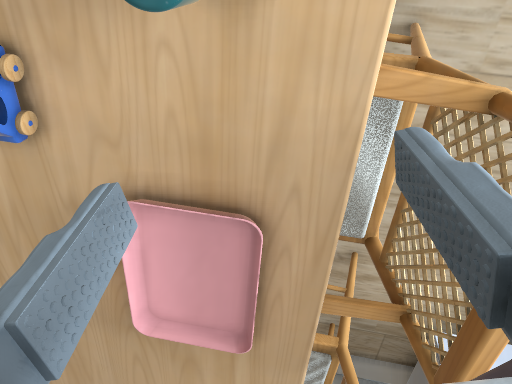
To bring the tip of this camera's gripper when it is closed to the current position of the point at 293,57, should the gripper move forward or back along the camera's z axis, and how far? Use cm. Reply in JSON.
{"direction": "forward", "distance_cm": 27.5}

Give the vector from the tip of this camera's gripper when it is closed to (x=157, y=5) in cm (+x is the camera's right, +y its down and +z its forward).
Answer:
(-5.5, -10.1, 6.6)

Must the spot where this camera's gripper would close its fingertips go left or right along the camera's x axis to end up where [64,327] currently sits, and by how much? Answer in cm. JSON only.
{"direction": "left", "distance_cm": 5.2}

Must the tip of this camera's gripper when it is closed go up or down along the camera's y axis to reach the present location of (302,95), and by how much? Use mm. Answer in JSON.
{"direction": "up", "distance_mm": 110}

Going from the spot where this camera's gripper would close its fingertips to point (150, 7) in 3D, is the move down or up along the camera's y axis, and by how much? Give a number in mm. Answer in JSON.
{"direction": "up", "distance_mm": 101}

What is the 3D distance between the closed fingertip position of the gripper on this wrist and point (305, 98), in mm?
321

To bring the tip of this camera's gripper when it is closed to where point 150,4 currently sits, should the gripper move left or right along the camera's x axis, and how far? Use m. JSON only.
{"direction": "left", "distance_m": 0.059}

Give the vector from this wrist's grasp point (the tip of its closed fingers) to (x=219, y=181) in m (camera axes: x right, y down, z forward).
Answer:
(-0.051, -0.011, 0.378)

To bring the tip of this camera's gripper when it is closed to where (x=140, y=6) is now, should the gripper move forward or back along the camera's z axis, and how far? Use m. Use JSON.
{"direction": "forward", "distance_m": 0.068}

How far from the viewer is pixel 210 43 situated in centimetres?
42.9

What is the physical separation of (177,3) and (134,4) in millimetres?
25

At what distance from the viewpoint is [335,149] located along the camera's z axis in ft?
1.544

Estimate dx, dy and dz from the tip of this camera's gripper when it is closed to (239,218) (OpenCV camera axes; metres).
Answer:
(-0.023, 0.040, 0.370)

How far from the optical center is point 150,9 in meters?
0.214

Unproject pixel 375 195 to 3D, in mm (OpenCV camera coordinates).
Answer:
(256, 7, 808)

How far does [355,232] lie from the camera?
0.862m

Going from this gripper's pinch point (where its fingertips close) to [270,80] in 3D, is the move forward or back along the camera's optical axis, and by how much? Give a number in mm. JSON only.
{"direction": "forward", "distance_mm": 293}

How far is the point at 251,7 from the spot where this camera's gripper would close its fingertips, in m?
0.320
